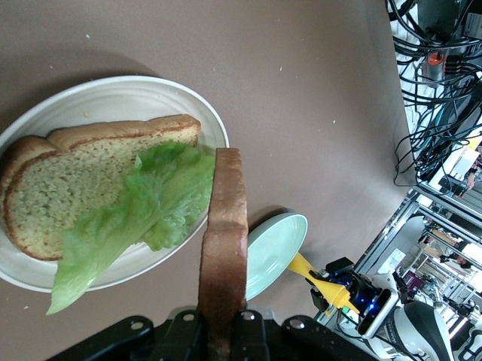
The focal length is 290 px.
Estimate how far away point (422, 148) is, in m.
0.96
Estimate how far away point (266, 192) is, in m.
0.42
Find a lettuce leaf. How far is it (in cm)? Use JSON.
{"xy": [164, 195], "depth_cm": 23.6}
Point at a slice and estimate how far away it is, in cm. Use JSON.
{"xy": [62, 176], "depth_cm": 18.7}
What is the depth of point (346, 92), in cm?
42.4
